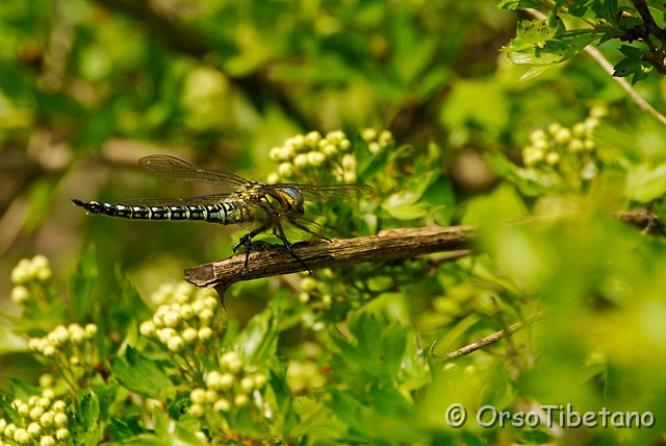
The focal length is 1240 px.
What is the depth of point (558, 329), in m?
0.212
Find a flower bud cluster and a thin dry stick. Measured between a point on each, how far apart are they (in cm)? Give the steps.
Flower bud cluster: pixel (314, 157), depth ≈ 30.9 cm
Thin dry stick: pixel (331, 253), depth ≈ 28.6 cm
Gap across the image ≈ 2.4 cm
Depth gap = 30.9 - 28.6 = 2.3 cm
Distance = √(gap across the image² + depth gap²) = √(2.4² + 2.3²) = 3.3 cm
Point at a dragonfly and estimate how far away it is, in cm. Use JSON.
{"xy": [234, 203], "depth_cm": 31.8}
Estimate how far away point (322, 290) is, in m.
0.316
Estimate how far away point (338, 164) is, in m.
0.315
